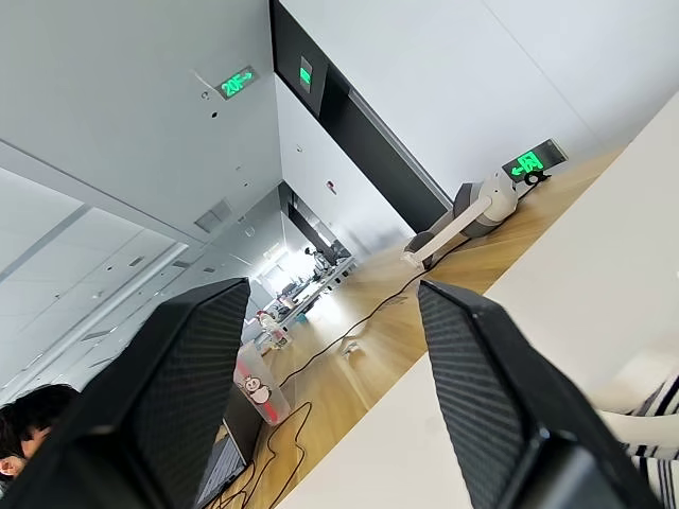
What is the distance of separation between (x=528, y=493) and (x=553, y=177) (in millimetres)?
802

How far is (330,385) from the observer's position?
64.6cm

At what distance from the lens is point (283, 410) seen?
69.0 centimetres

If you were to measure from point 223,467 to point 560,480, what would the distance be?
0.787 meters

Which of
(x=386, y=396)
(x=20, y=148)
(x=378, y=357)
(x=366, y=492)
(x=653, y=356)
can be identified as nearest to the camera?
(x=653, y=356)

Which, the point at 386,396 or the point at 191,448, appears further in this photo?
the point at 386,396

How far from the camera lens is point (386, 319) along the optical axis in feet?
2.388

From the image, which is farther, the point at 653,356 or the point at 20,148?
the point at 20,148

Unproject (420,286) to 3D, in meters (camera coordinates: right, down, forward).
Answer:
(0.025, 0.005, 0.102)

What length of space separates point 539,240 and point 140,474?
55.6 centimetres

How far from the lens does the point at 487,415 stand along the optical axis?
6.2 centimetres

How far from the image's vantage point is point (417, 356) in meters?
0.471

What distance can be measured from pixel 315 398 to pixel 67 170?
8.541 feet

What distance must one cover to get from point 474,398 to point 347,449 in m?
0.389

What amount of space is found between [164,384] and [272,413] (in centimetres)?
68.4

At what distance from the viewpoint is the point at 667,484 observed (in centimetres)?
15.4

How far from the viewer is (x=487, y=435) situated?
0.205 feet

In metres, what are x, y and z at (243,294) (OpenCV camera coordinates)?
(-0.030, 0.007, 0.099)

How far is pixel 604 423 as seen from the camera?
0.160 ft

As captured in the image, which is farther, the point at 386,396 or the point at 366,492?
the point at 386,396

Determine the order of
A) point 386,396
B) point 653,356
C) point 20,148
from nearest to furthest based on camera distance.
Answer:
point 653,356 < point 386,396 < point 20,148

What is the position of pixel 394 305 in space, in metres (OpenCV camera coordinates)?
(0.128, 0.082, 0.771)

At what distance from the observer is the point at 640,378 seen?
0.199m
